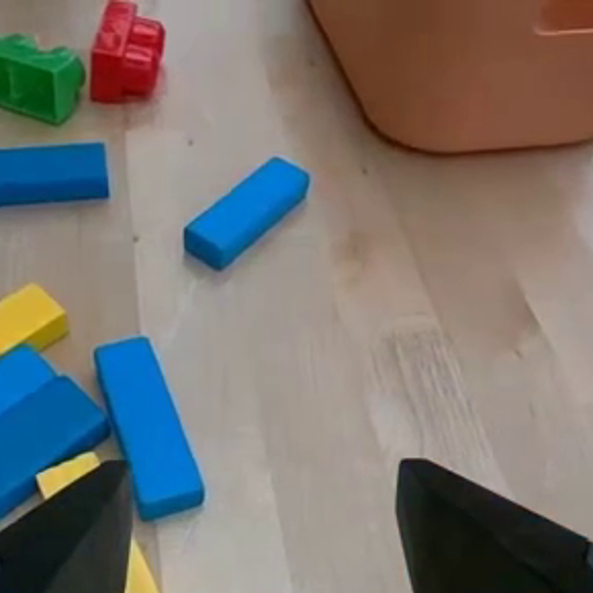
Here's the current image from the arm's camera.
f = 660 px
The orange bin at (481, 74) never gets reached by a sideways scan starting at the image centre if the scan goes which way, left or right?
left
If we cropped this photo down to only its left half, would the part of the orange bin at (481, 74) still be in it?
no
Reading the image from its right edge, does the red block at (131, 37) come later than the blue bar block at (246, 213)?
yes
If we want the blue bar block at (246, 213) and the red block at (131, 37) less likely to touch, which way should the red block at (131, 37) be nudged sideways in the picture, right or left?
left
